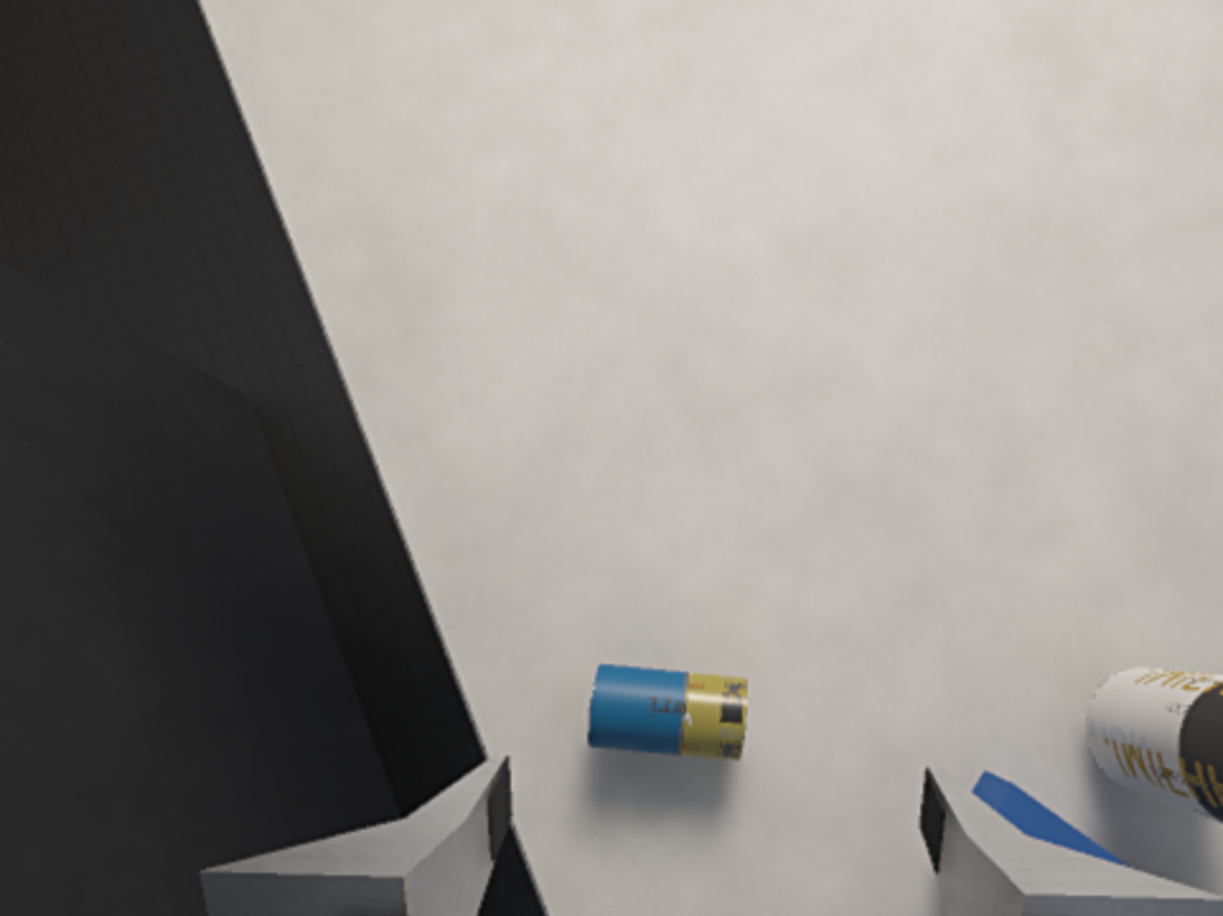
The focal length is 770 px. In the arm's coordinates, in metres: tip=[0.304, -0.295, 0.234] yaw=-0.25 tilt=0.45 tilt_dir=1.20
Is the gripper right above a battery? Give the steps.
Battery: pixel (667, 713)
Going straight down, the gripper lands at: (698, 716)
Error right in the image ≈ -0.012 m
Error up in the image ≈ 0.001 m
Image right, in the arm's axes = (cos(yaw), sin(yaw)) = (cos(-0.25), sin(-0.25)) = (0.969, -0.247)
Image up, in the arm's axes = (-sin(yaw), cos(yaw)) = (0.247, 0.969)
Move = error right × image right + error up × image up = -0.012 × (0.969, -0.247) + 0.001 × (0.247, 0.969) = (-0.011, 0.004) m
Goal = tip + move = (0.304, -0.295) + (-0.011, 0.004) = (0.293, -0.291) m
Distance to move = √((-0.011)² + 0.004²) = 0.012 m
Lined up (within 0.02 m)? 0.012 < 0.02, so yes
